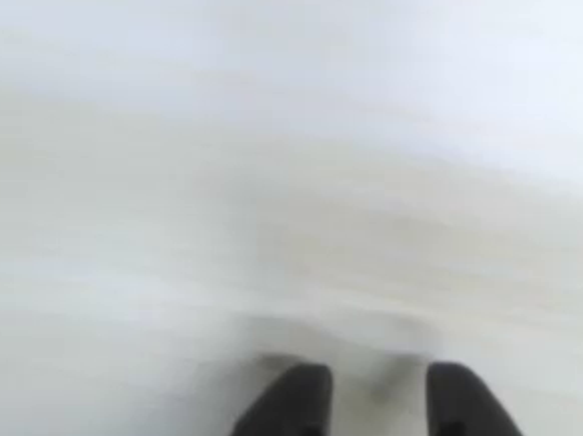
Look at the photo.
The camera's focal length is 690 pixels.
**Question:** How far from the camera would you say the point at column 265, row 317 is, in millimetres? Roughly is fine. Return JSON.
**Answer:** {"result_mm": 122}

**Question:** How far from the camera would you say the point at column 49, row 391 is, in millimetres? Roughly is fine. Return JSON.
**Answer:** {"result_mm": 122}

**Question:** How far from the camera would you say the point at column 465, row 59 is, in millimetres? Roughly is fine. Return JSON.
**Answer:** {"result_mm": 119}

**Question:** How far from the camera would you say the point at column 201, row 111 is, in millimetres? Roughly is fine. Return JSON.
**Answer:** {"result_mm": 119}

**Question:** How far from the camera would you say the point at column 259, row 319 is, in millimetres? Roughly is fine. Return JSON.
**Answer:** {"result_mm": 122}

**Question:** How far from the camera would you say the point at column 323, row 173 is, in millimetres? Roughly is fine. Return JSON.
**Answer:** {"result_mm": 120}

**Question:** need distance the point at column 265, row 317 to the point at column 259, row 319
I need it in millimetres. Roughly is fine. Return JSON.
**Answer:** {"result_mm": 1}

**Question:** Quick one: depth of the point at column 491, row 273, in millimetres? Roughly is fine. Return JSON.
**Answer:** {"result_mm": 122}

